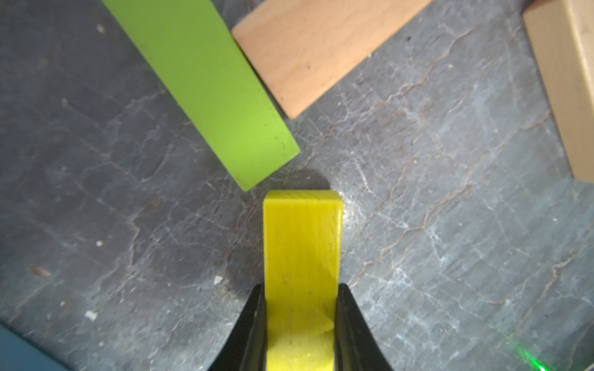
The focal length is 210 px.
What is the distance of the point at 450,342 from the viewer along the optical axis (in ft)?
0.405

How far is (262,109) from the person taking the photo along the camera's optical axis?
6.8 centimetres

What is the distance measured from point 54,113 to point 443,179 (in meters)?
0.153

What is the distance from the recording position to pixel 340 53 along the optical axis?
66 millimetres

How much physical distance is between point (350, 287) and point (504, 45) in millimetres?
121

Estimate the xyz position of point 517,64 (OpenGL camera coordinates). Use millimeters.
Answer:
(95, 47, -90)

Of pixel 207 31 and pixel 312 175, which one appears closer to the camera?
pixel 207 31

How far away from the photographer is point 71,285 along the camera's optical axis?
0.082 metres

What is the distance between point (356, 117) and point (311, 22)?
1.40 inches

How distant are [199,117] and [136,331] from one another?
94mm

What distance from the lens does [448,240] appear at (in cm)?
10.6

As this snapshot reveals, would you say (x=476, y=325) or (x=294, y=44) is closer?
(x=294, y=44)

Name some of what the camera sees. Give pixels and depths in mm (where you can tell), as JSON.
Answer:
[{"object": "yellow block", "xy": [302, 244], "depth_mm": 76}, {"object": "loose tan block", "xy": [568, 80]}, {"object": "grey tabletop", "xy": [449, 241], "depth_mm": 106}, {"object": "green block", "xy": [208, 86]}]

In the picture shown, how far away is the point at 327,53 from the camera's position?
66 mm

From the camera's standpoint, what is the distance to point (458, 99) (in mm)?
90

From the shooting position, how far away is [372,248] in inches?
3.95

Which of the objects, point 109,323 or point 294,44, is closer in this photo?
point 294,44

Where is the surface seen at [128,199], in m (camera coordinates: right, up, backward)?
(-0.065, -0.007, -0.078)
